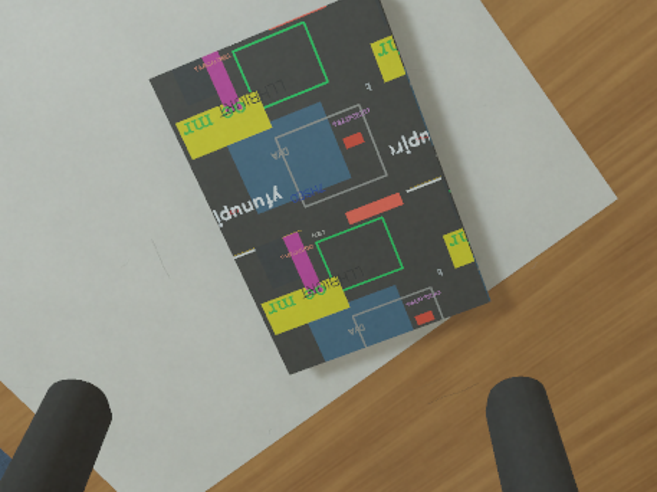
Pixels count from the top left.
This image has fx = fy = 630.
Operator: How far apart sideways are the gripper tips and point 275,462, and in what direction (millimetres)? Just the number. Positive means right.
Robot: -49
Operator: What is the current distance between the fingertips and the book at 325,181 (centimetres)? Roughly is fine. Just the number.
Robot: 25
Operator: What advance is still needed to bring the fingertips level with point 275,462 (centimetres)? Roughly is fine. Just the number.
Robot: 19
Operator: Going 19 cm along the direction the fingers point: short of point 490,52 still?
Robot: yes
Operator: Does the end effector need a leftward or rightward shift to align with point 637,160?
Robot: right
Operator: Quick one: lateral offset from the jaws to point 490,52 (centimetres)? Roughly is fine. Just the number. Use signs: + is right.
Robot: +10
